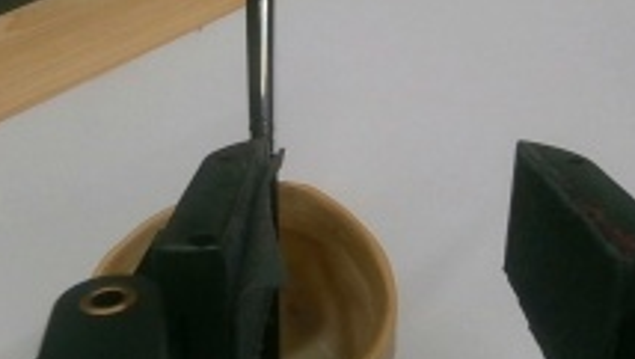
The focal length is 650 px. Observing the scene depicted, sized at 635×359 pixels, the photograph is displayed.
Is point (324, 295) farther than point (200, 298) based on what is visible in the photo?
Yes

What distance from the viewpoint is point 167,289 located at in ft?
0.247

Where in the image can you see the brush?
[259, 43]

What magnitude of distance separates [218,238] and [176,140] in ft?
0.706

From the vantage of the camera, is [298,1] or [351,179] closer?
[351,179]

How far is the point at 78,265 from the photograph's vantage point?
24.8 centimetres

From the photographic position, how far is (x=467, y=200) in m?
0.269

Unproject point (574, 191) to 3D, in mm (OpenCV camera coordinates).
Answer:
(34, 2, 85)

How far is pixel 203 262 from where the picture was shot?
75mm

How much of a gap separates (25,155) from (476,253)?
0.194 metres

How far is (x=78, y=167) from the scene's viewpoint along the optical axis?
0.276 meters

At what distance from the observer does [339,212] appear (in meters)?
0.171

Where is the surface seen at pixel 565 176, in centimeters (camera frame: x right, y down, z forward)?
(3.4, 0.0, 8.9)

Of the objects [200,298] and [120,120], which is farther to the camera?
[120,120]

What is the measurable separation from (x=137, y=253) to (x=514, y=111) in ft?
0.655

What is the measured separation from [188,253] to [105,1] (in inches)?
13.27

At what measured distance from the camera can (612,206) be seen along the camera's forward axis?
0.081m

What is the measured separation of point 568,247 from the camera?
8.3cm
